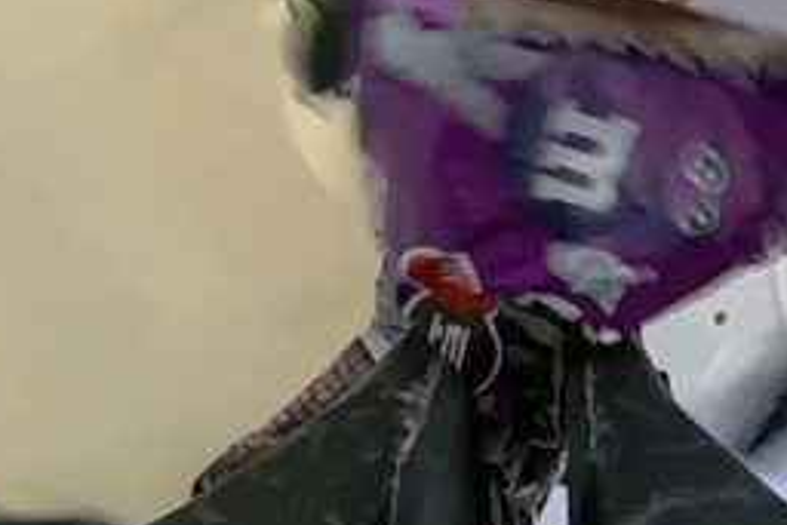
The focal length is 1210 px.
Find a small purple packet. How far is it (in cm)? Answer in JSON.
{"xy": [585, 148], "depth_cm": 10.3}
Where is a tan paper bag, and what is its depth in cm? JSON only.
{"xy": [26, 155], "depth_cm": 31.6}
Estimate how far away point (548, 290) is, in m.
0.11
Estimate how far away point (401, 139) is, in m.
0.10
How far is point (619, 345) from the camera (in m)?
0.12
